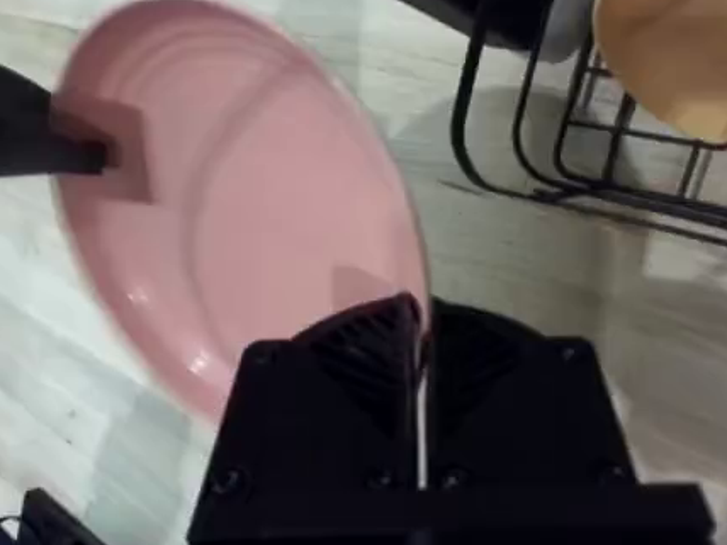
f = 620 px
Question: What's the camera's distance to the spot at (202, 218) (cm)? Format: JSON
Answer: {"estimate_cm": 24.0}

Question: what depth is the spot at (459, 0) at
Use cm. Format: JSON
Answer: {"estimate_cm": 24.2}

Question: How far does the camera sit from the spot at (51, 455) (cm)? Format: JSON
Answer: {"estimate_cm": 60.8}

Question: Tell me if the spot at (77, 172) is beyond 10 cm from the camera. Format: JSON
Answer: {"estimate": true}

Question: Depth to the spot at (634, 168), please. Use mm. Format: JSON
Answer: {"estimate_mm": 300}

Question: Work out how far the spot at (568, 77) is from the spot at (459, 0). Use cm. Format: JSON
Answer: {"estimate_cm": 10.7}

